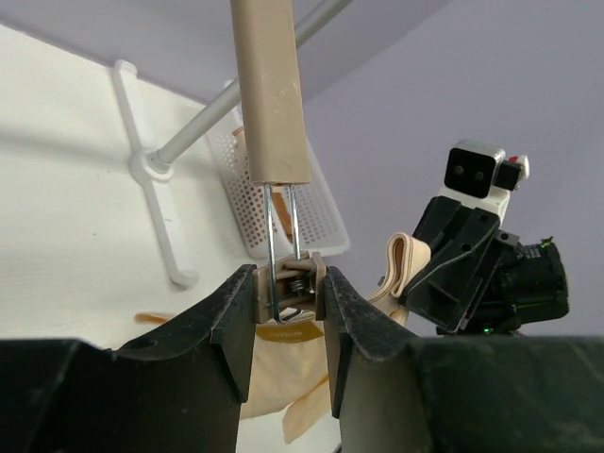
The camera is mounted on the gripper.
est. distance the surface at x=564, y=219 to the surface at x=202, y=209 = 64.6 cm
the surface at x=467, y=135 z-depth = 73.7 cm
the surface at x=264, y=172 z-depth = 13.6 cm
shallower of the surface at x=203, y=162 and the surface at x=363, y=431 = The surface at x=363, y=431
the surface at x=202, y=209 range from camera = 60.9 cm
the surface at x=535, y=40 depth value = 67.8 cm
